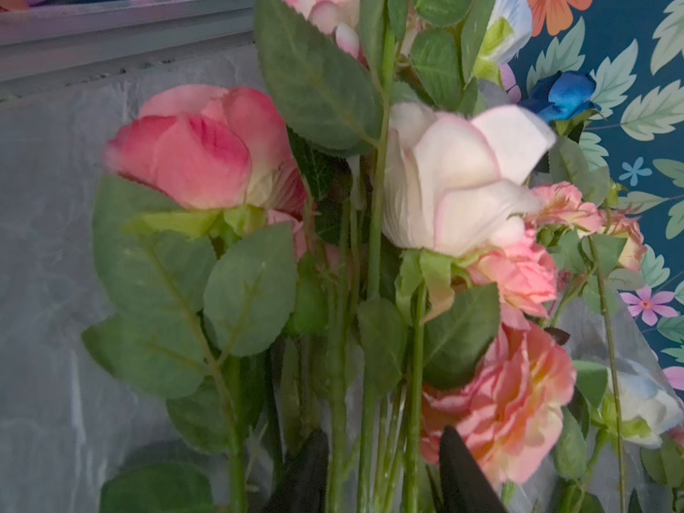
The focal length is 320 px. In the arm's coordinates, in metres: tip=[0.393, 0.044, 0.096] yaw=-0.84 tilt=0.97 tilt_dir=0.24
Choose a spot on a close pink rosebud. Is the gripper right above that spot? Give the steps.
Close pink rosebud: pixel (519, 268)
Where the gripper would land: (299, 420)
Error right in the image ~ 0.067 m
Error up in the image ~ 0.062 m
Image right, in the arm's axes = (cos(yaw), sin(yaw)) = (cos(-0.84), sin(-0.84)) = (0.667, -0.745)
Image up, in the arm's axes = (-sin(yaw), cos(yaw)) = (0.745, 0.667)
Move = error right * image right + error up * image up = 0.067 * (0.667, -0.745) + 0.062 * (0.745, 0.667) = (0.091, -0.009) m
Target = tip + move = (0.393, 0.044) + (0.091, -0.009) = (0.484, 0.035) m
Length of the move = sqrt(0.091**2 + (-0.009)**2) = 0.091 m
Lined up (within 0.02 m)? 0.091 >= 0.02, so no
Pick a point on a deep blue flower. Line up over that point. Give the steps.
Deep blue flower: pixel (560, 97)
Where the gripper would land: (299, 420)
Error right in the image ~ 0.204 m
Error up in the image ~ 0.254 m
Image right, in the arm's axes = (cos(yaw), sin(yaw)) = (cos(-0.84), sin(-0.84)) = (0.667, -0.745)
Image up, in the arm's axes = (-sin(yaw), cos(yaw)) = (0.745, 0.667)
Move = error right * image right + error up * image up = 0.204 * (0.667, -0.745) + 0.254 * (0.745, 0.667) = (0.325, 0.017) m
Target = tip + move = (0.393, 0.044) + (0.325, 0.017) = (0.718, 0.061) m
Length of the move = sqrt(0.325**2 + 0.017**2) = 0.325 m
Lined up to begin with (within 0.02 m)? 0.325 >= 0.02, so no
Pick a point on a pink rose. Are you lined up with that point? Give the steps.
Pink rose: pixel (203, 146)
Where the gripper would land: (299, 420)
Error right in the image ~ -0.063 m
Error up in the image ~ 0.096 m
Image right, in the arm's axes = (cos(yaw), sin(yaw)) = (cos(-0.84), sin(-0.84)) = (0.667, -0.745)
Image up, in the arm's axes = (-sin(yaw), cos(yaw)) = (0.745, 0.667)
Move = error right * image right + error up * image up = -0.063 * (0.667, -0.745) + 0.096 * (0.745, 0.667) = (0.029, 0.111) m
Target = tip + move = (0.393, 0.044) + (0.029, 0.111) = (0.422, 0.155) m
Length of the move = sqrt(0.029**2 + 0.111**2) = 0.115 m
Lined up (within 0.02 m)? 0.115 >= 0.02, so no
